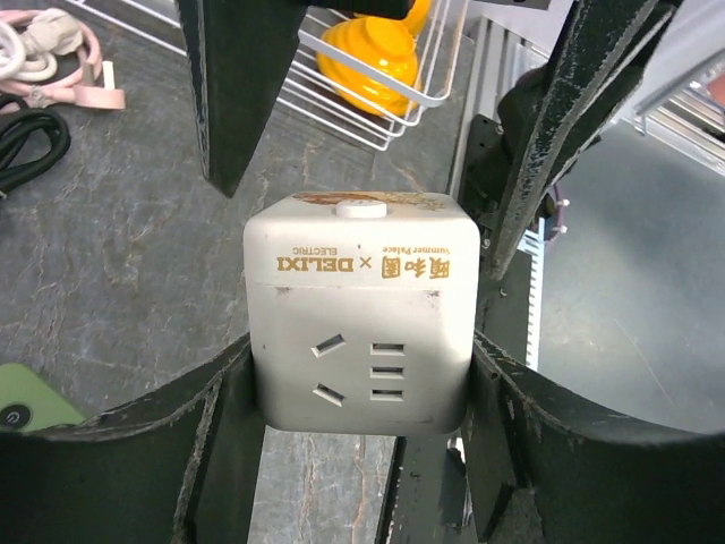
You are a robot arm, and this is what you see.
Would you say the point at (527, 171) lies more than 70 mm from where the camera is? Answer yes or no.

yes

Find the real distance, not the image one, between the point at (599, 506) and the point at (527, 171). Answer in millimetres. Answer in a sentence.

Between the point at (599, 506) and the point at (527, 171), the distance is 72 mm.

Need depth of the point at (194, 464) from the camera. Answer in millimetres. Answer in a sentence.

From the look of it, the point at (194, 464) is 72 mm from the camera.

